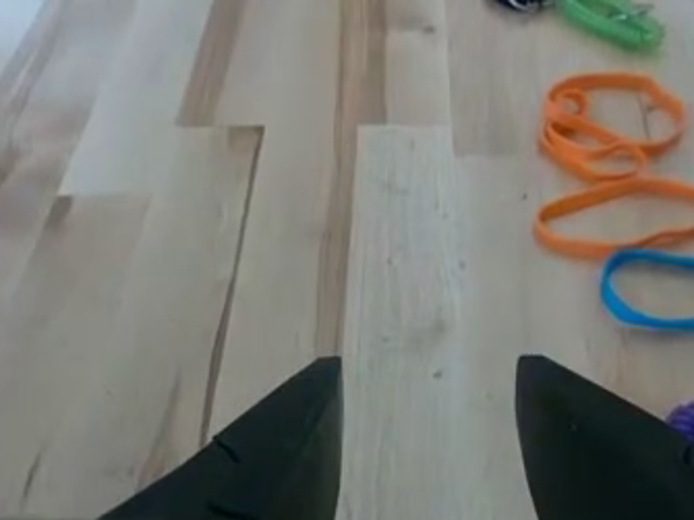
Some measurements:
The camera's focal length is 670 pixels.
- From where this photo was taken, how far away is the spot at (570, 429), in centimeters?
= 8.3
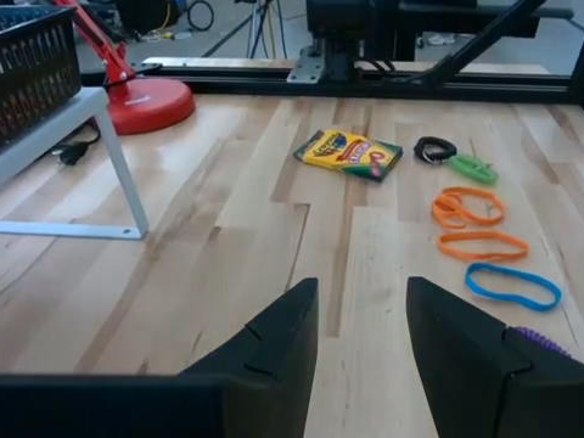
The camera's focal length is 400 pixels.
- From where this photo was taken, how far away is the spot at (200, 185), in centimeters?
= 44.8
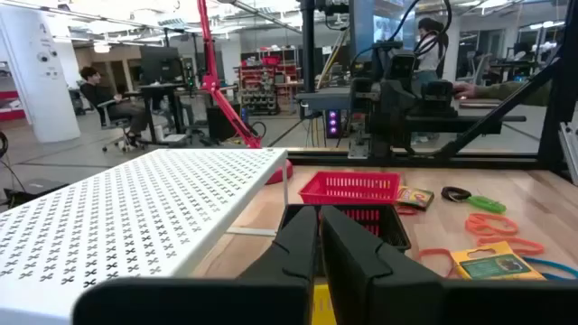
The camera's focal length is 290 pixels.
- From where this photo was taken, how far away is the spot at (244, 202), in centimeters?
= 27.9
